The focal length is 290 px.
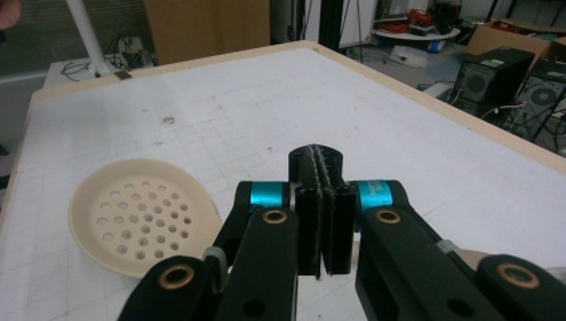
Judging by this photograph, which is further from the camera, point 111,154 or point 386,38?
point 386,38

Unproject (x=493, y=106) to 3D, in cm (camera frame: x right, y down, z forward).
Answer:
(106.5, -27.1, 145.8)

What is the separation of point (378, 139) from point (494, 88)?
140.5 centimetres

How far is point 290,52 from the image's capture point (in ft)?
2.01

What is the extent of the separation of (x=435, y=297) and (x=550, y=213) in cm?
31.0

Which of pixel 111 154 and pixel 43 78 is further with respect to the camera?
pixel 43 78

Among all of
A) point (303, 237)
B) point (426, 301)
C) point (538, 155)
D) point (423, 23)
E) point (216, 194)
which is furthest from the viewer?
point (423, 23)

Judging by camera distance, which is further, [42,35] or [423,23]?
[423,23]

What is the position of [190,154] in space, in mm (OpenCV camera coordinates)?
(-107, -6, 336)

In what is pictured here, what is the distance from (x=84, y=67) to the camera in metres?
2.06

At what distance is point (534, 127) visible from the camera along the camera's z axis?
1.38m

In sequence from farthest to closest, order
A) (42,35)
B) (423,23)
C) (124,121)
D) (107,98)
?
(423,23)
(42,35)
(107,98)
(124,121)

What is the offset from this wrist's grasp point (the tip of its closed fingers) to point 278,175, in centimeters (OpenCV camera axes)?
(-1.4, 1.0, 19.3)

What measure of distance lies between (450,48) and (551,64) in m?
1.45

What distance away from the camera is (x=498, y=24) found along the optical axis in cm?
228.8

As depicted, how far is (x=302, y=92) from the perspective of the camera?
1.512 feet

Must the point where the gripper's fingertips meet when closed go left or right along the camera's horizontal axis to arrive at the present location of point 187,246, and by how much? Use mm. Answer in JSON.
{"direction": "left", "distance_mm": 85}

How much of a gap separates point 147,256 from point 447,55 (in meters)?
2.96

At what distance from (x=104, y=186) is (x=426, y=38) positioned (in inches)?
114.53

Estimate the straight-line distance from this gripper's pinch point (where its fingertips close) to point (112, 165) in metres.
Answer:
0.19

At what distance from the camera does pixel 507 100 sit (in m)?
1.50

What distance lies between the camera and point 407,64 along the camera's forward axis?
236.7 cm

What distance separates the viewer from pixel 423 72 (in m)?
2.25

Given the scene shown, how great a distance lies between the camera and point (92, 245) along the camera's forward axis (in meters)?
0.19

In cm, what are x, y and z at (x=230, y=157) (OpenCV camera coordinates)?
(-6.0, -0.3, 33.1)

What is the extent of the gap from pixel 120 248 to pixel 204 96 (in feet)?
0.96

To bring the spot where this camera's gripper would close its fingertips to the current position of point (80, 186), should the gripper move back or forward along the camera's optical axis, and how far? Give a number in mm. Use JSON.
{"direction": "forward", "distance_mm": 94}
